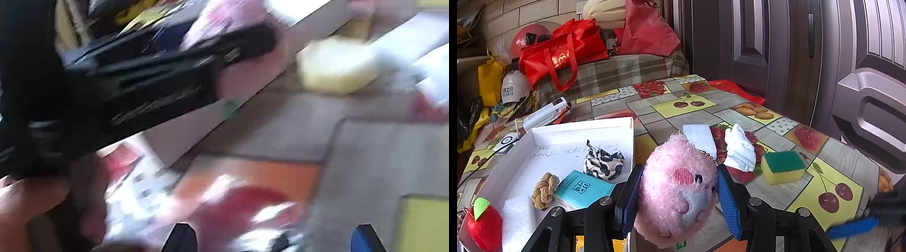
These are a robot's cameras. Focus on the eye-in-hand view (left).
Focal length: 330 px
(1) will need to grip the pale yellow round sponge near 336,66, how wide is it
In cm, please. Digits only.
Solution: 6.8
